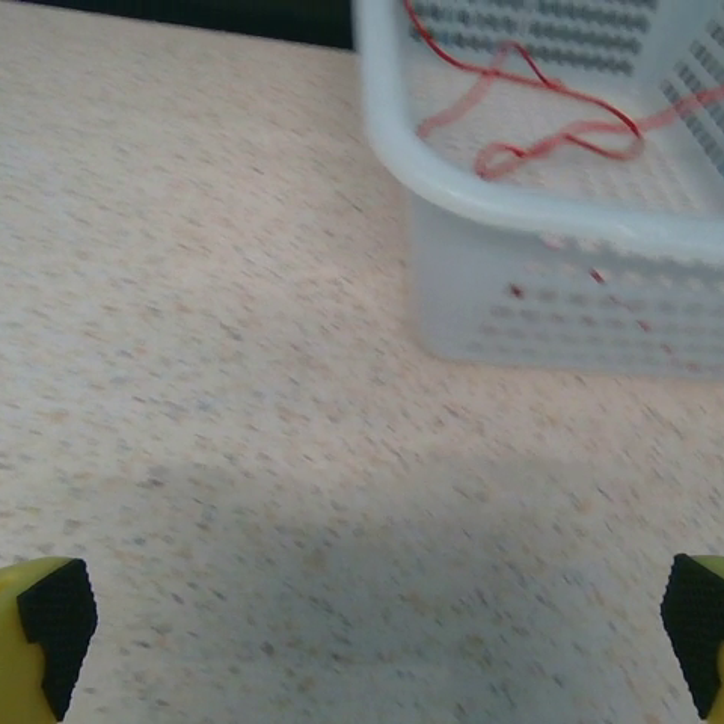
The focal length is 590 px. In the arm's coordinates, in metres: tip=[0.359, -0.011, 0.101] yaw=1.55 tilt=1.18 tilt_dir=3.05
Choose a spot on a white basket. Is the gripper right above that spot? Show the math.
White basket: pixel (693, 260)
Where the gripper would land: (321, 708)
Offset right in the picture ≈ 0.080 m
Offset up in the picture ≈ 0.084 m
Picture right, in the arm's axes = (cos(yaw), sin(yaw)) = (cos(1.55), sin(1.55)) = (0.021, 1.000)
Picture up, in the arm's axes = (-sin(yaw), cos(yaw)) = (-1.000, 0.021)
Move = offset right × picture right + offset up × picture up = 0.080 × (0.021, 1.000) + 0.084 × (-1.000, 0.021) = (-0.082, 0.082) m
Goal = tip + move = (0.359, -0.011) + (-0.082, 0.082) = (0.277, 0.071) m
Distance to move = √((-0.082)² + 0.082²) = 0.116 m
Lined up (within 0.02 m)? 0.116 ≥ 0.02, so no
